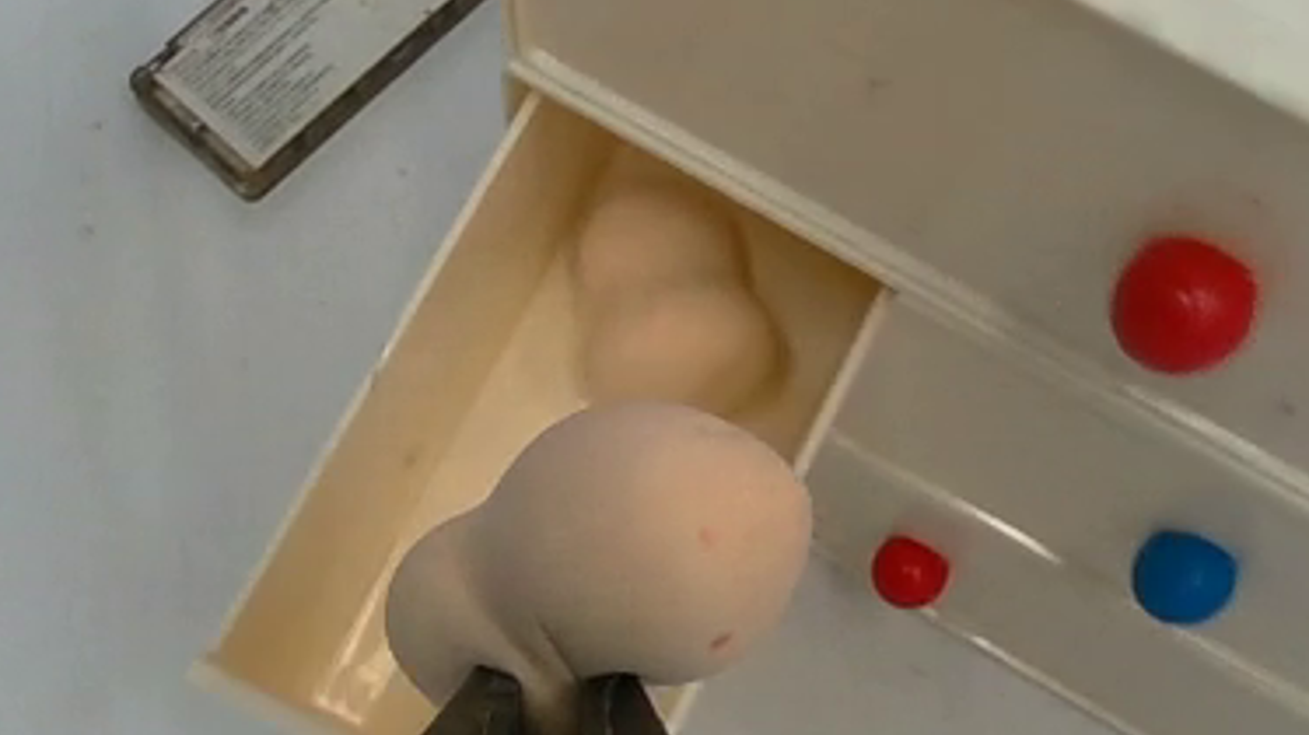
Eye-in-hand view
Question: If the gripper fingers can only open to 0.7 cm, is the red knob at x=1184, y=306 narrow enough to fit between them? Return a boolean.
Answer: false

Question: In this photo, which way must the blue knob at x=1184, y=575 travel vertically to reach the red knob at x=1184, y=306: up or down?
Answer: up

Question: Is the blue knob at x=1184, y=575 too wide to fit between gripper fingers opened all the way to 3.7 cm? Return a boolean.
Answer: false

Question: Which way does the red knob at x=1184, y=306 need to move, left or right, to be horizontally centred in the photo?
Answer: left

